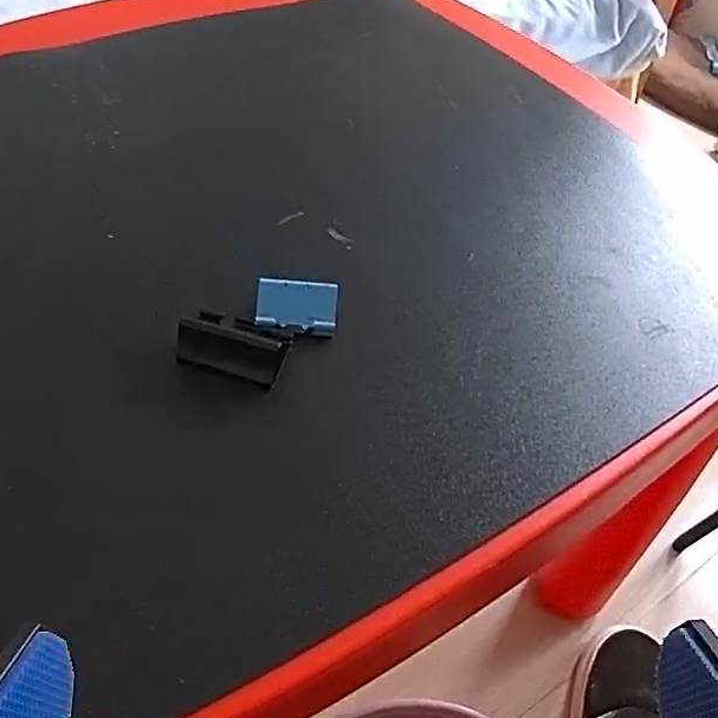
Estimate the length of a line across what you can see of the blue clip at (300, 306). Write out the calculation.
Actual size ≈ 3.2 cm
Edge pixels: (256, 303), (336, 309)
Apparent size = √((336 − 256)² + (309 − 303)²) = 80 px
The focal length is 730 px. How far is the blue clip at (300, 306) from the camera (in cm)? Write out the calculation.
Distance = focal length × actual size ÷ apparent size = 730 × 3.2 ÷ 80 = 29.2 cm
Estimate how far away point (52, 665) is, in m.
0.103
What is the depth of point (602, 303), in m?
0.331
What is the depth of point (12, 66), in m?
0.402
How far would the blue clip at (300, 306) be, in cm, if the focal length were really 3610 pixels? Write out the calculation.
Distance = focal length × actual size ÷ apparent size = 3610 × 3.2 ÷ 80 = 144.4 cm
